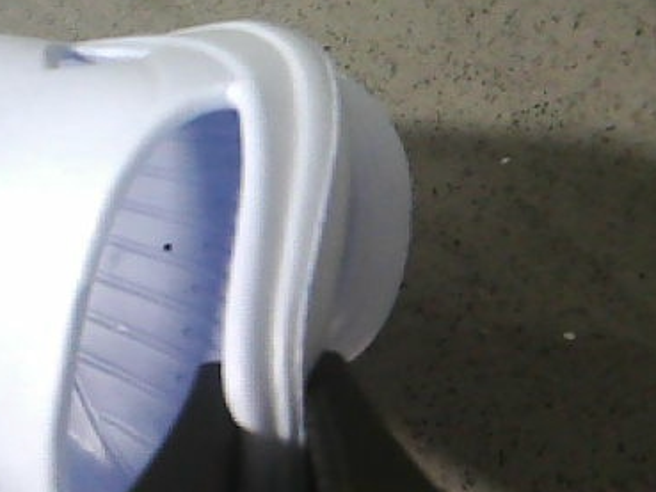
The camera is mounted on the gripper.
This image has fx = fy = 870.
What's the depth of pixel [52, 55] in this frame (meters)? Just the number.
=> 0.161
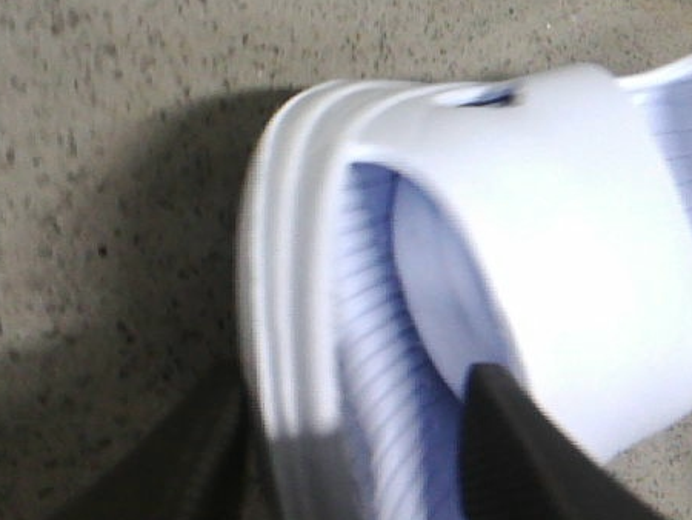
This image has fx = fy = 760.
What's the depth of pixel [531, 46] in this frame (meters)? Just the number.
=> 0.287
